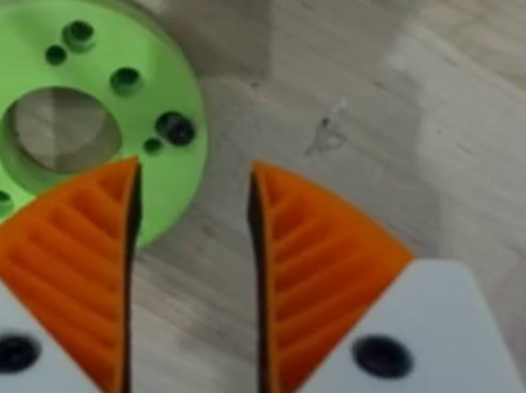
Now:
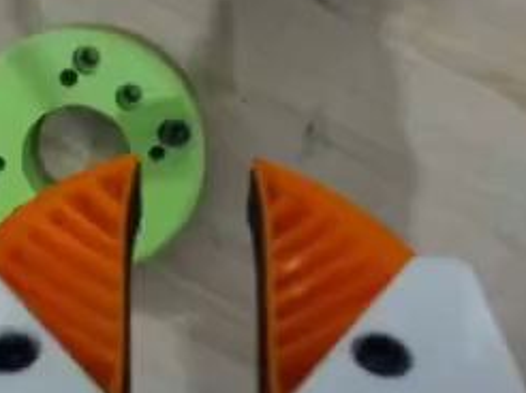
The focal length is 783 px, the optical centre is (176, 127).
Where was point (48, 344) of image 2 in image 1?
on the gripper
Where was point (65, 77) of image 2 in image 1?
[52, 55]
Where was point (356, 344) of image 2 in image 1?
on the gripper
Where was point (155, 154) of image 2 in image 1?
[150, 146]
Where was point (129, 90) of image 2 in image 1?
[125, 75]
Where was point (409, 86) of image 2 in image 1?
[441, 84]
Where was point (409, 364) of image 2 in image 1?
on the gripper
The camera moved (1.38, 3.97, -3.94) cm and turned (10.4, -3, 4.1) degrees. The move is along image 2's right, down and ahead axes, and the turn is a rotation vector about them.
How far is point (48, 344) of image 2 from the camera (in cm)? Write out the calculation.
Same point in image 1: it moves with the camera, so can't triangulate
Estimated depth ≈ 11.5 cm
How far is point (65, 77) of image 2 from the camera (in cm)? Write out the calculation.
Same point in image 1: (52, 55)
Lens distortion: small
With the camera's turn undone = (52, 55) rotated by (-10.4, 3, -4.1) degrees = (94, 205)
Shift in y = 205 - 77 = 128 px
Pixels from centre = 205 - 127 = 78 px
Depth = (focal length · move down - pixels from centre · move ahead) / shift = (783 · 3.97 - 78 · (-3.94)) / 128 = (3108.51 - (-307.32)) / 128 = 3415.83 / 128 = 26.7 cm
